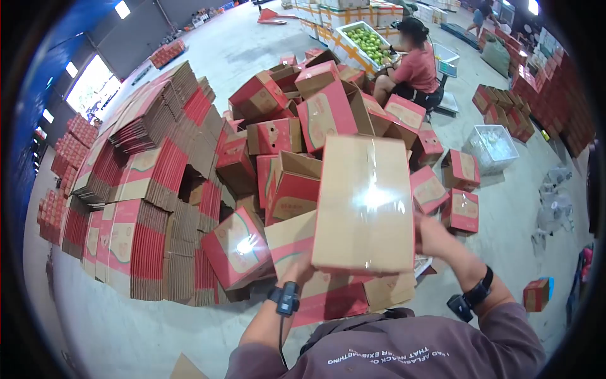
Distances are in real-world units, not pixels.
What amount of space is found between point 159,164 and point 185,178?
0.597 ft

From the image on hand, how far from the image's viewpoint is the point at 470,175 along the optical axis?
3.630 feet

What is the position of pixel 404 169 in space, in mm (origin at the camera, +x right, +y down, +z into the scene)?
(190, -41, 340)

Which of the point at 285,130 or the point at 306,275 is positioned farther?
the point at 285,130

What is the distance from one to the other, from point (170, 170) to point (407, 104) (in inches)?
57.53

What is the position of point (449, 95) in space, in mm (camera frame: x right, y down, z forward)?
(1741, -1153, 1662)

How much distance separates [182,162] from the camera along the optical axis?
73.9cm

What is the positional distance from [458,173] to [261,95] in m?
1.495

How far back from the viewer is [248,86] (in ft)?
3.399

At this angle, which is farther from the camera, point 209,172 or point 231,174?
point 231,174

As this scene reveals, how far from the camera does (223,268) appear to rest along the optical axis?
0.733m

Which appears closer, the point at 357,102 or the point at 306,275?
the point at 306,275

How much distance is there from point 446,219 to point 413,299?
0.880m

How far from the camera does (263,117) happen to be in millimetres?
1191

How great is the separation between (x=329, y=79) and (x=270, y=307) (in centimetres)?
128.1

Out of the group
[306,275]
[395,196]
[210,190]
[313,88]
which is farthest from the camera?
[313,88]

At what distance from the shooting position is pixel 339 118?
77.7 centimetres

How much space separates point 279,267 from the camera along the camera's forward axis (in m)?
0.601

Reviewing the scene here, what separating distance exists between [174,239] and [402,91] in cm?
185.2

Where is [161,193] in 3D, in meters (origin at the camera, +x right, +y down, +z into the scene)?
(-0.568, 0.010, 0.609)

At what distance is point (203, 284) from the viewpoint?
76.1cm

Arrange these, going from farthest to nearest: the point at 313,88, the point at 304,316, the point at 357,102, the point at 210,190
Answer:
the point at 313,88, the point at 210,190, the point at 357,102, the point at 304,316

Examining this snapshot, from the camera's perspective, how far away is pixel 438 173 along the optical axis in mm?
1343
